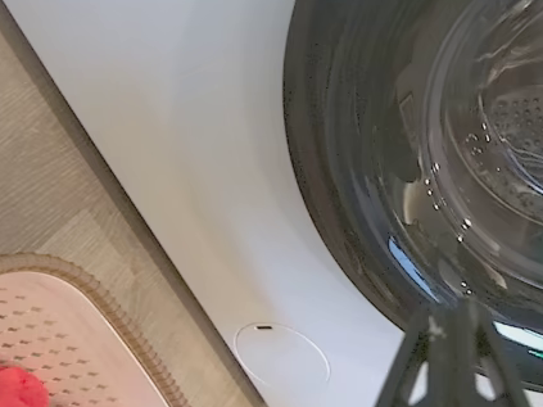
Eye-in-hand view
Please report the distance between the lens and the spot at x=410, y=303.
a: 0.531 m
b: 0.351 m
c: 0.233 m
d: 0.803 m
a
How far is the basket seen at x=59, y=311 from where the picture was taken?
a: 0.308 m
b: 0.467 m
b
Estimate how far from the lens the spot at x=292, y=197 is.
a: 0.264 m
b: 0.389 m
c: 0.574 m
c
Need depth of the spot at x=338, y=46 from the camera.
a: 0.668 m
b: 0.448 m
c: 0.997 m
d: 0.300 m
b
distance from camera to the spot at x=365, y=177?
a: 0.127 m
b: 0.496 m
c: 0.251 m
b
